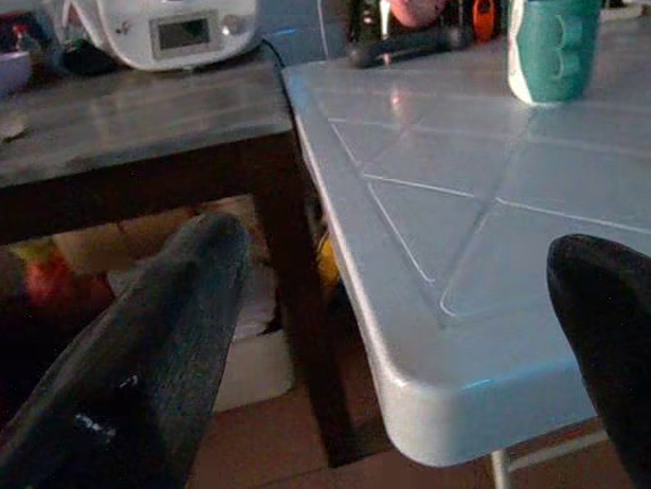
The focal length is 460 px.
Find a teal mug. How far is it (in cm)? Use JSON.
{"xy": [552, 26], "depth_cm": 39.9}
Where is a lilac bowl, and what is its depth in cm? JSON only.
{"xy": [14, 62], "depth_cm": 88.6}
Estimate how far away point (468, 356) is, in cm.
18.6
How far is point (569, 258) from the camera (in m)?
0.096
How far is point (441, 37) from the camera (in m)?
0.733
